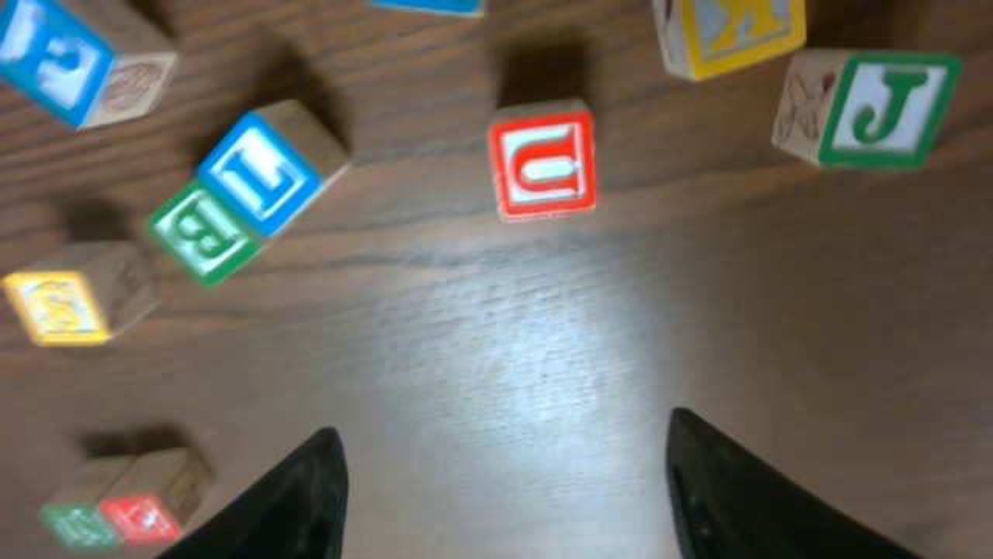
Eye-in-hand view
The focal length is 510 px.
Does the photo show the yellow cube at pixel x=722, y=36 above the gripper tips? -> Yes.
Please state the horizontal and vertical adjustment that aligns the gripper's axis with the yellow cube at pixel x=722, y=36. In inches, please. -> You'd go 2.4 in right and 2.9 in up.
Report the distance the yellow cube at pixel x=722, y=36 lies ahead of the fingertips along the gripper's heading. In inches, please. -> 3.0 in more.
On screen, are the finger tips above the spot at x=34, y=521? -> Yes.
